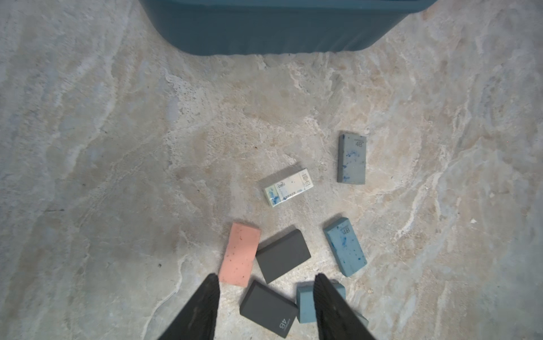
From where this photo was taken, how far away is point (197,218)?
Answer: 6 inches
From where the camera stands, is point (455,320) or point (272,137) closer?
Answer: point (272,137)
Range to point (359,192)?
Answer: 8 inches
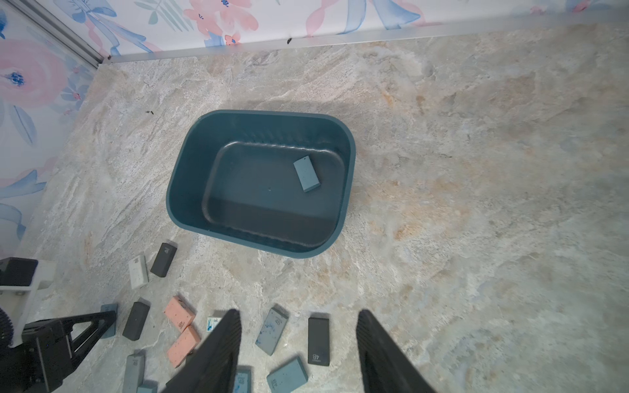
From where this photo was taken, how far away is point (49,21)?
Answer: 19 inches
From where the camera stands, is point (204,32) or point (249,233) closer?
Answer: point (249,233)
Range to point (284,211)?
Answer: 13 inches
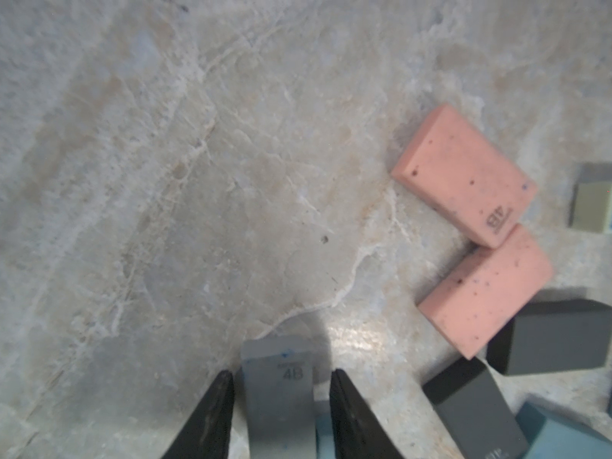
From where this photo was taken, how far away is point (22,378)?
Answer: 3 inches
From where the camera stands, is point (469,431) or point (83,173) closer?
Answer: point (83,173)
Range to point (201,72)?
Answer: 3 inches
